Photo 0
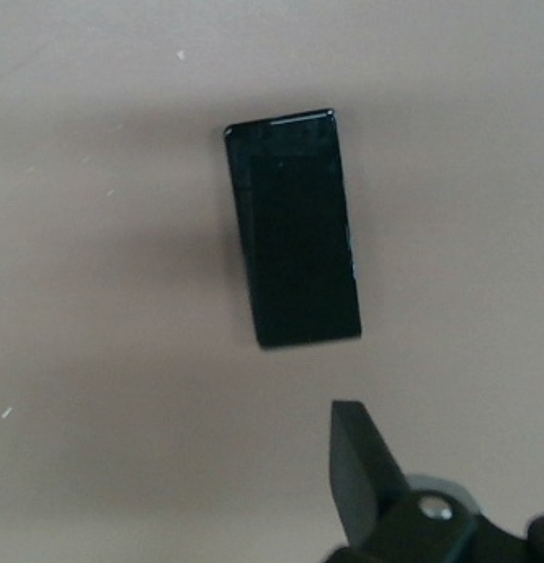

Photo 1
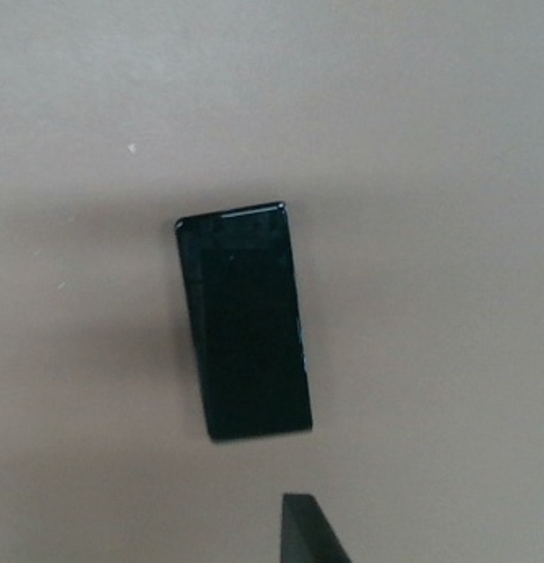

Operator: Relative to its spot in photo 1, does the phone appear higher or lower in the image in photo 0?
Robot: higher
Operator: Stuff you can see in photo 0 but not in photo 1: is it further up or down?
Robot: down
